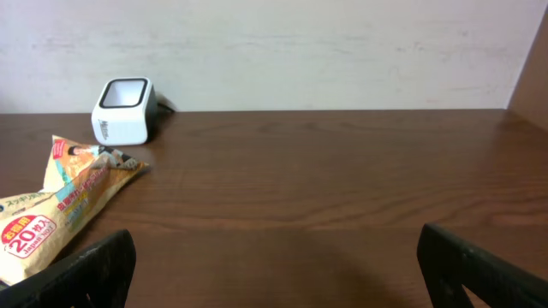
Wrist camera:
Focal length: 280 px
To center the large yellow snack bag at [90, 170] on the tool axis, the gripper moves 22 cm left and 9 cm down.
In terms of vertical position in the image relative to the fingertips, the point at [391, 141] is further up.
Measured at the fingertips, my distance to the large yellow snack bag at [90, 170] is 32 cm.
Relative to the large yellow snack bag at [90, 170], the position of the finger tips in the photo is lower.
